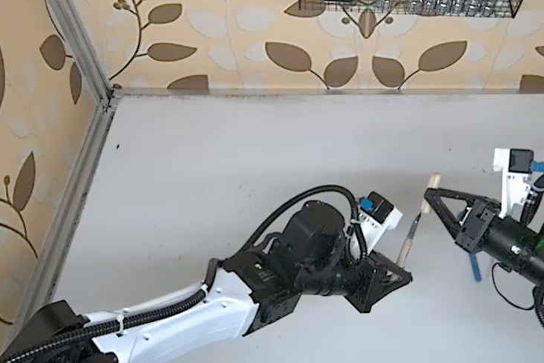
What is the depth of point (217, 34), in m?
1.136
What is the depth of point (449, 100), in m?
1.214
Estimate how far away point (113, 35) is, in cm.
114.6
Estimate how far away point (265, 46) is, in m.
1.168
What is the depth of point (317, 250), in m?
0.649
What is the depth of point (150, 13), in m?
1.111
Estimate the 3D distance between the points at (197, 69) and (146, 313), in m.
0.786
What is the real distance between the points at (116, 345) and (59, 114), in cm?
73.8
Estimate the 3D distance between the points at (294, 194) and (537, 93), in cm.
71.7
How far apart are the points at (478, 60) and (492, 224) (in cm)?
58.7
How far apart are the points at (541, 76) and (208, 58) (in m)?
0.739
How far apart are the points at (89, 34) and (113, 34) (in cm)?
5.3
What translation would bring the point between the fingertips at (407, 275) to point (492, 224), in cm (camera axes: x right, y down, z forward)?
9.5, -8.4, -9.3
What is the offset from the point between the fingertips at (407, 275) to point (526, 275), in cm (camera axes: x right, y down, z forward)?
12.9, -2.7, -11.7
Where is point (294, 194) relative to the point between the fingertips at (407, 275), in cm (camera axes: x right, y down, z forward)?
-16.1, -11.5, -0.7
